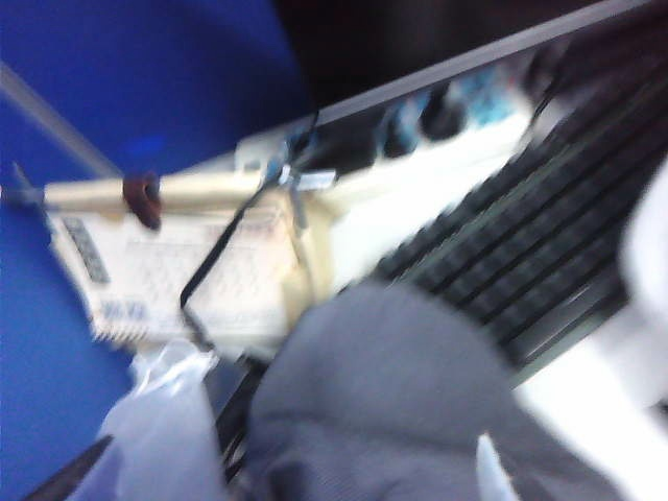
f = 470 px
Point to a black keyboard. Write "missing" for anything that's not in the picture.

(544,252)

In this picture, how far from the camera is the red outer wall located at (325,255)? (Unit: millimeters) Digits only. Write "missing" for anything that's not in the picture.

missing

